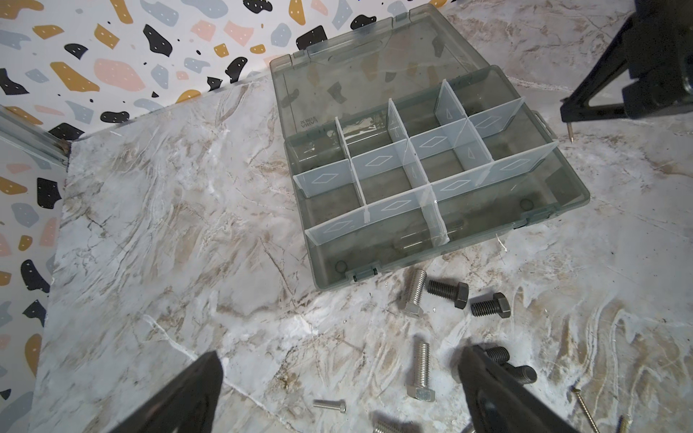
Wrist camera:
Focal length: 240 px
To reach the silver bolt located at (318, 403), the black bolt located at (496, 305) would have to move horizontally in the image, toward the left.
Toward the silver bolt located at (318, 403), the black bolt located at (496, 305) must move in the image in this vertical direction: down.
